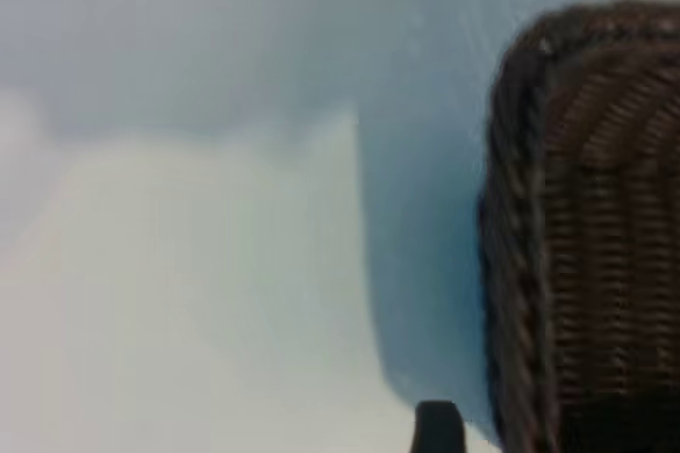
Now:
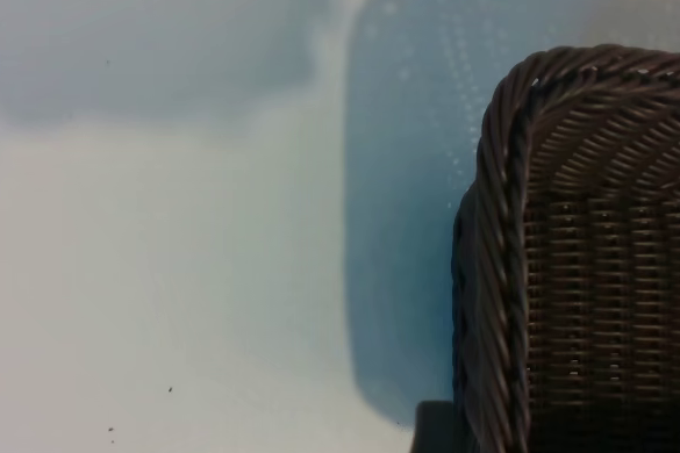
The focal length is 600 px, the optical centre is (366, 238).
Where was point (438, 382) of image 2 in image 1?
[468, 374]
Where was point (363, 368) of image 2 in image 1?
[390, 365]
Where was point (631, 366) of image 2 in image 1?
[679, 349]
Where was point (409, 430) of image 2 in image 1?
hidden
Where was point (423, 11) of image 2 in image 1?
out of view
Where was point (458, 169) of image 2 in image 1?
[480, 148]
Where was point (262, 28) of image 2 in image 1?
out of view
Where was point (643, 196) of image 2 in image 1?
out of view
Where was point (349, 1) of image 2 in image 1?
out of view
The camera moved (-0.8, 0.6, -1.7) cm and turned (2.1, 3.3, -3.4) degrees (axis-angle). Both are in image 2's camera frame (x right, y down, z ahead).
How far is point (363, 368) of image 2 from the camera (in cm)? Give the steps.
Match in image 1: (390, 365)
Lens distortion: small
With the camera's turn undone = (390, 365) rotated by (-2.1, -3.3, 3.4) degrees = (347, 388)
Disparity in y = 388 - 368 = 20 px
Pixels from centre = 388 - 238 = 150 px
Depth = (focal length × move down - pixels from centre × move ahead) / disparity = (600 × 0.6 - 150 × (-1.7)) / 20 = (360 - (-255)) / 20 = 615 / 20 = 30.8 cm
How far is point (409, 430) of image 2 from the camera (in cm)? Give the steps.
Match in image 1: hidden, so can't triangulate
Depth ≈ 32.2 cm
